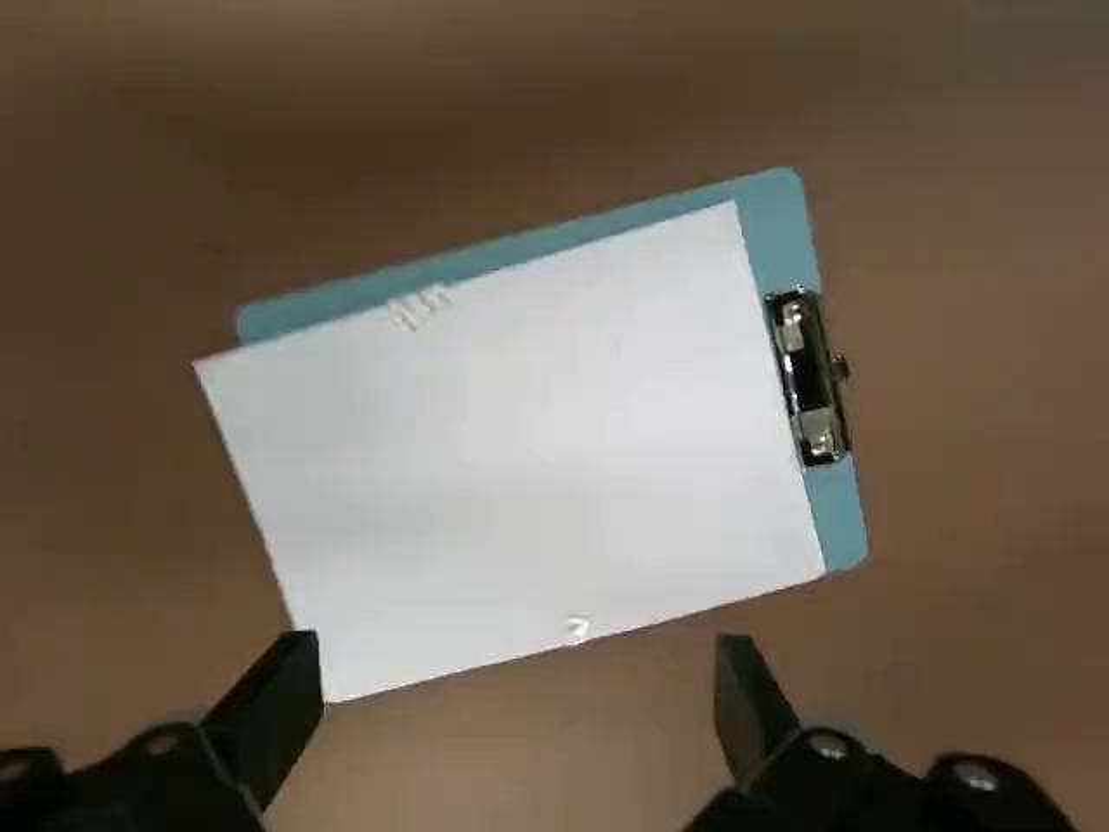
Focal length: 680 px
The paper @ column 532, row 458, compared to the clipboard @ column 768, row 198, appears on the left side in the image.
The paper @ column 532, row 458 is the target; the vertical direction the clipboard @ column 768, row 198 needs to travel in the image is down.
